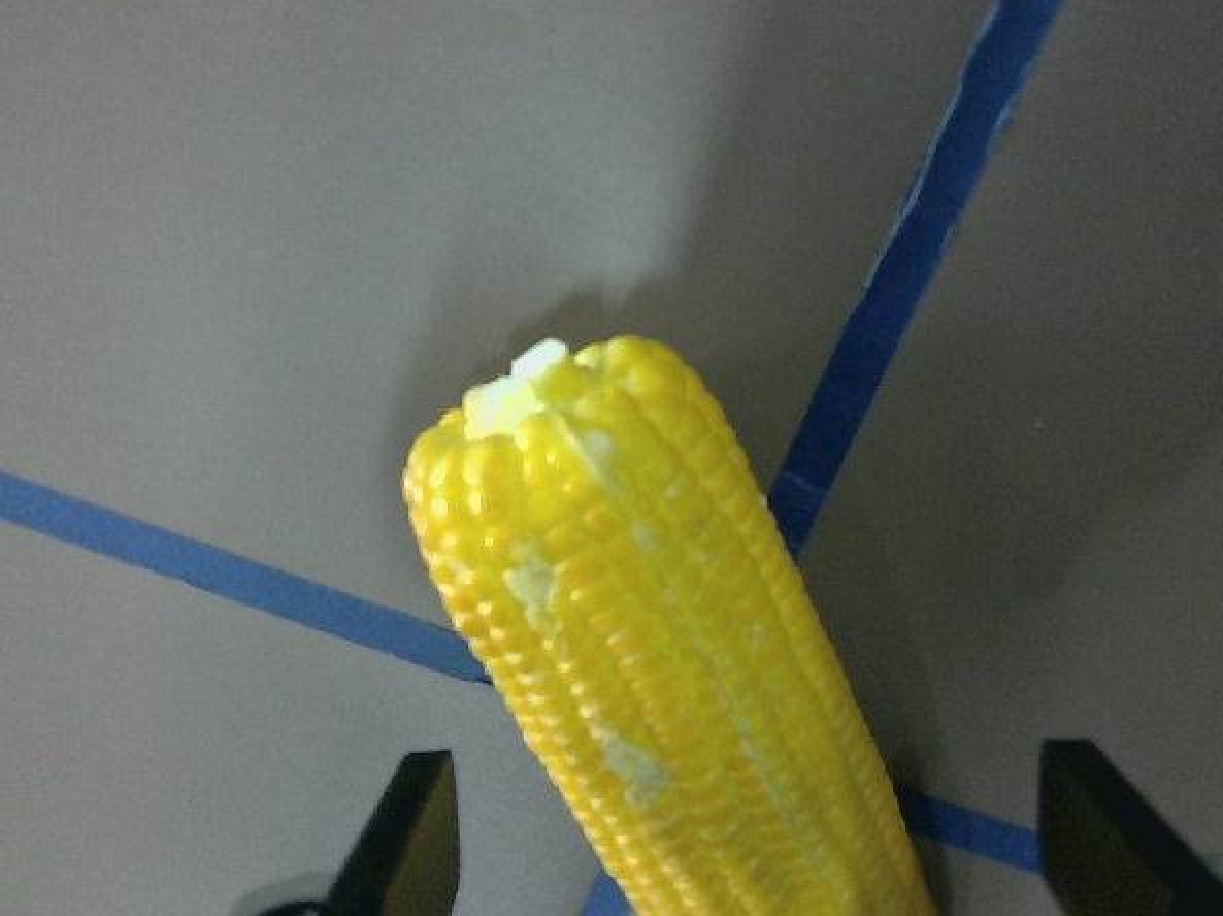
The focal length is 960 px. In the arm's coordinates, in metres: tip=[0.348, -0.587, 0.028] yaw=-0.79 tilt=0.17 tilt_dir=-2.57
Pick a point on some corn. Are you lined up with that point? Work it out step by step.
Corn: pixel (660, 648)
Spot straight below the gripper: (739, 767)
Offset right in the image ≈ -0.011 m
Offset up in the image ≈ 0.032 m
Image right, in the arm's axes = (cos(yaw), sin(yaw)) = (cos(-0.79), sin(-0.79)) = (0.704, -0.710)
Image up, in the arm's axes = (-sin(yaw), cos(yaw)) = (0.710, 0.704)
Move = offset right × image right + offset up × image up = -0.011 × (0.704, -0.710) + 0.032 × (0.710, 0.704) = (0.015, 0.030) m
Target = tip + move = (0.348, -0.587) + (0.015, 0.030) = (0.363, -0.557) m
Distance to move = √(0.015² + 0.030²) = 0.034 m
Lined up (within 0.02 m)? 0.034 ≥ 0.02, so no
